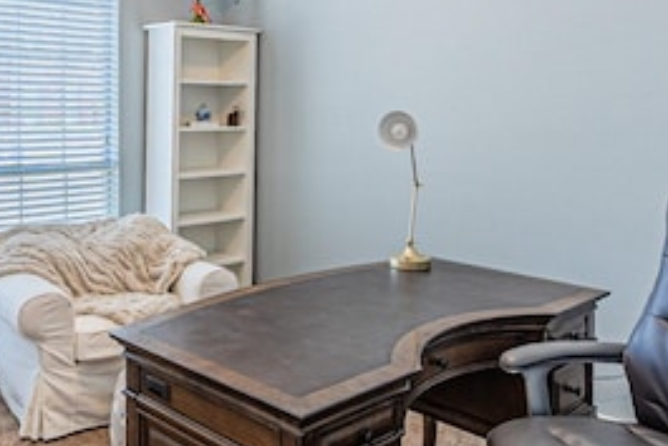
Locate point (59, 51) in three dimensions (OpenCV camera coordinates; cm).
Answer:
(-146, -91, 369)

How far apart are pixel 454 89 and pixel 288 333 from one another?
6.38 feet

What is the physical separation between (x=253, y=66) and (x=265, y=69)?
0.35 ft

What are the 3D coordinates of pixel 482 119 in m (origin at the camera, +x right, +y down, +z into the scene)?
(0.65, -0.48, 3.49)

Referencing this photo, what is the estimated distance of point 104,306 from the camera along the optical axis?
3165 mm

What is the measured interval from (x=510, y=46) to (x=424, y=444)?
170 centimetres

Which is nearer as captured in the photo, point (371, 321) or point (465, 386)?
point (371, 321)

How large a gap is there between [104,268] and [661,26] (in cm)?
251

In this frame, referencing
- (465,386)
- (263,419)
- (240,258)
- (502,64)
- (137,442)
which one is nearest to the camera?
(263,419)

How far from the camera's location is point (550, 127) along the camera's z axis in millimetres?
3293

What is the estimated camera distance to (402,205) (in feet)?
12.5

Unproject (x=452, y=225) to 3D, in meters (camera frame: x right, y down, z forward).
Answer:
(0.53, -0.01, 3.64)

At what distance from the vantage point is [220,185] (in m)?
4.52

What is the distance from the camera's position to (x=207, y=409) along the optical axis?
168 cm

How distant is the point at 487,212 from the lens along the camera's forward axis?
11.6 ft

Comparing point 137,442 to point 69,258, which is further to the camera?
point 69,258

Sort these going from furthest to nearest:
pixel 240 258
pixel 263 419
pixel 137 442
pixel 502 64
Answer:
pixel 240 258, pixel 502 64, pixel 137 442, pixel 263 419

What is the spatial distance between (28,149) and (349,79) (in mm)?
1727

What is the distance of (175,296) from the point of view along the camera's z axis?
334cm

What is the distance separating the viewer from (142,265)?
348 centimetres

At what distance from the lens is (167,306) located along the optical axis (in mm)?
3223

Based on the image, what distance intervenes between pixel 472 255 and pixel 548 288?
943 mm

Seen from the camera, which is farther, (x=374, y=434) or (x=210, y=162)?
(x=210, y=162)
